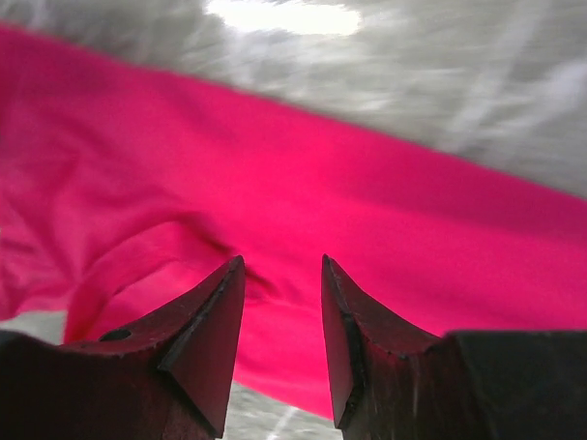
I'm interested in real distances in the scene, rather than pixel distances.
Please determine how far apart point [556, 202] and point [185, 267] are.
approx. 0.197 meters
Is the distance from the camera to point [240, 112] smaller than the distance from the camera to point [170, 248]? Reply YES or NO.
YES
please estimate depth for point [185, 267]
approx. 0.231 meters
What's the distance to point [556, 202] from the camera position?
approx. 0.165 meters
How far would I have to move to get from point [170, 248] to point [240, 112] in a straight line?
approx. 0.091 meters
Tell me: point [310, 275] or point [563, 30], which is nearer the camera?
point [563, 30]
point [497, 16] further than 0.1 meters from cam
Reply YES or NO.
YES
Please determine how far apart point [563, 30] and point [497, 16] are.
approx. 0.024 meters
